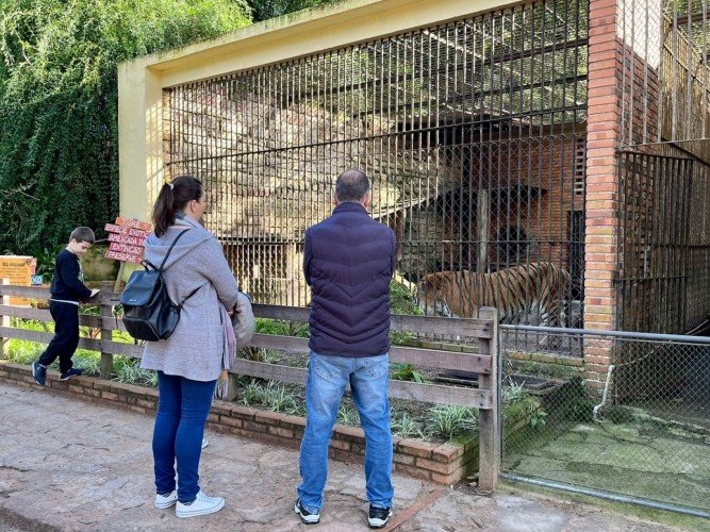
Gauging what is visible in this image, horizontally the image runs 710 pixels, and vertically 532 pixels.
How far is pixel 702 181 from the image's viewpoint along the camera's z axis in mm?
9272

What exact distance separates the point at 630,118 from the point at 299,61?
14.8ft

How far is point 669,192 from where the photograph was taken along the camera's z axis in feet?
25.2

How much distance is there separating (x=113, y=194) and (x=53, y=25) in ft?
9.62

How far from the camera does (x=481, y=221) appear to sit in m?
7.73

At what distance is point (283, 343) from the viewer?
5160 mm

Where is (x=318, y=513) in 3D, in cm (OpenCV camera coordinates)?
(-20, 138, 362)

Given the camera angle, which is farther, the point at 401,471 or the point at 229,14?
the point at 229,14

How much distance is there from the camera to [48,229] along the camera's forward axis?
36.7ft

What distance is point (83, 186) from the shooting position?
11.3m

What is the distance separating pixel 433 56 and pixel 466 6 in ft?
6.67

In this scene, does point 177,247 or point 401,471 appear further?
point 401,471

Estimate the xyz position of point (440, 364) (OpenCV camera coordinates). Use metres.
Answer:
(0.58, 0.67, 4.45)

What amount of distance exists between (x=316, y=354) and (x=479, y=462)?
1.56 meters

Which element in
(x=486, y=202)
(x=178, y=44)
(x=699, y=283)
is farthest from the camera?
(x=178, y=44)

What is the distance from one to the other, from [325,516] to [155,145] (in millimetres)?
7875

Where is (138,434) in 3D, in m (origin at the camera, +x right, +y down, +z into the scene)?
(-1.78, 1.39, 5.35)

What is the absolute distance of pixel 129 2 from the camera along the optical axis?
37.2 feet

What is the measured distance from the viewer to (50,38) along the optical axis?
10.8m

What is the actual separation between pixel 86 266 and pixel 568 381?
8078mm

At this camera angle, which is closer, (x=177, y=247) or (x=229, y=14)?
(x=177, y=247)

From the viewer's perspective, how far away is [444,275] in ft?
27.0

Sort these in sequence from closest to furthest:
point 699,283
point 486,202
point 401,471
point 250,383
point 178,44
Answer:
1. point 401,471
2. point 250,383
3. point 486,202
4. point 699,283
5. point 178,44
